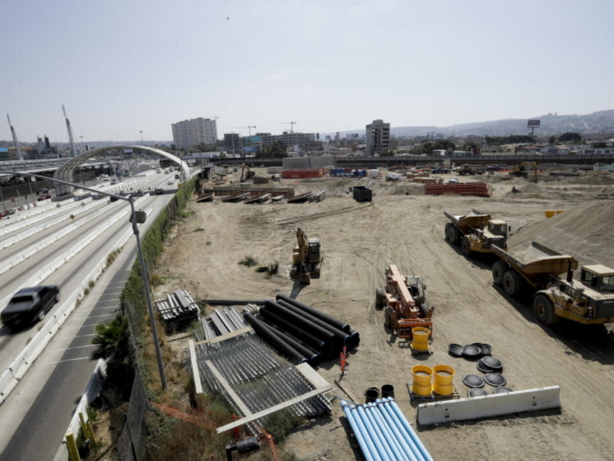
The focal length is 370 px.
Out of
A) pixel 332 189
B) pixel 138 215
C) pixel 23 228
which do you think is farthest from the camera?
pixel 332 189

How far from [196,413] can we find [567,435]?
10.1 metres

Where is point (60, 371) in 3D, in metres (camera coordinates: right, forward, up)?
(-8.83, 13.20, -5.06)

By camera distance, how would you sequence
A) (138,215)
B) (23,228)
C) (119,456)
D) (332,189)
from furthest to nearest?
(332,189) → (23,228) → (138,215) → (119,456)

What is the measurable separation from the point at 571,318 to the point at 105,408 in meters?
16.4

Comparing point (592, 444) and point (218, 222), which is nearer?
point (592, 444)

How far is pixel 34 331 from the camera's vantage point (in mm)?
16145

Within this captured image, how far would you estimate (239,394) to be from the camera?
11.1m

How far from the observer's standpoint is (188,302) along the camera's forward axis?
17.4 m

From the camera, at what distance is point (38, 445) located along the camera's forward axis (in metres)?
9.74

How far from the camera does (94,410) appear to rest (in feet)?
37.3

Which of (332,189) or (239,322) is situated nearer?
(239,322)

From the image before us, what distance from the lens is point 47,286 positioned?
18.6 metres

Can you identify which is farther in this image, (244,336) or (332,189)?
(332,189)

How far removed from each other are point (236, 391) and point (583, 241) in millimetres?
21007

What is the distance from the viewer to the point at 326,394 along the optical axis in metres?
11.3

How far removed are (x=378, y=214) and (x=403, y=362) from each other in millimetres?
24293

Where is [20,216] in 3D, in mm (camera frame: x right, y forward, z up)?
(-31702, 41471, 1490)

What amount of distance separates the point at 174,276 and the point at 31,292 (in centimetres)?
722

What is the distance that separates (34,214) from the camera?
43.1m

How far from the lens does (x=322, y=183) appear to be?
198 feet

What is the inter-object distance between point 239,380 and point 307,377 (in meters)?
2.26

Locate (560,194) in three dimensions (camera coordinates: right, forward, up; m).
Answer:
(28.91, 41.60, 4.01)
